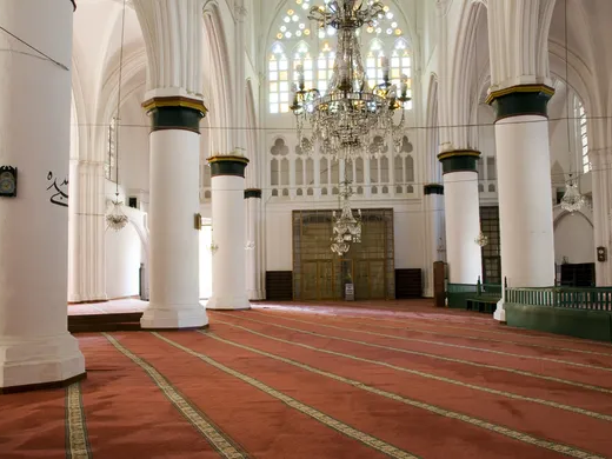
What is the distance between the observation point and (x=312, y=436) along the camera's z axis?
3125mm

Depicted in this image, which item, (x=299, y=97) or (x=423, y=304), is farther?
(x=423, y=304)

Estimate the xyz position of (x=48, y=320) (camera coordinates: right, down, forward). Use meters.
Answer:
(-1.92, 0.68, 4.59)

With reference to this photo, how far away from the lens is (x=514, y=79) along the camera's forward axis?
30.0 feet

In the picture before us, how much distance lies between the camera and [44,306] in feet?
15.0

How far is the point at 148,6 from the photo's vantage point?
949cm

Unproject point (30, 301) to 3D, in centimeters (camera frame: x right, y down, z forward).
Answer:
(-203, 53, 452)

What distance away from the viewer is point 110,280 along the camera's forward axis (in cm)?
1849

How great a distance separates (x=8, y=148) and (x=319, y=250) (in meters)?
15.6

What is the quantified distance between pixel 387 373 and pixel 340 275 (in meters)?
14.7

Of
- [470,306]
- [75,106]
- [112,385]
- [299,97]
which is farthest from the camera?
[75,106]

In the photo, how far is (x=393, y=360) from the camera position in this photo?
5.68 metres

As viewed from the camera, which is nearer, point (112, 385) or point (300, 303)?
point (112, 385)

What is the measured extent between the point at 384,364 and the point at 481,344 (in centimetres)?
189

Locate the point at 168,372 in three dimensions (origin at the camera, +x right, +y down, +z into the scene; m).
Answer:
(-1.16, 1.21, 5.20)

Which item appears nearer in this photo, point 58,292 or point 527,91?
point 58,292

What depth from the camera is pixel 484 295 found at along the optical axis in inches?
488

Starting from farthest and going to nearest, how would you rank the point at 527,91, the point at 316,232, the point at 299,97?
the point at 316,232
the point at 299,97
the point at 527,91

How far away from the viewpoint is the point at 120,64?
1599cm

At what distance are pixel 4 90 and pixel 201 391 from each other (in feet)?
8.76

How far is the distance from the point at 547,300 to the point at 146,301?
11977mm

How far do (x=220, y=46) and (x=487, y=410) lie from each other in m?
11.3

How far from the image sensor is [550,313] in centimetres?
799
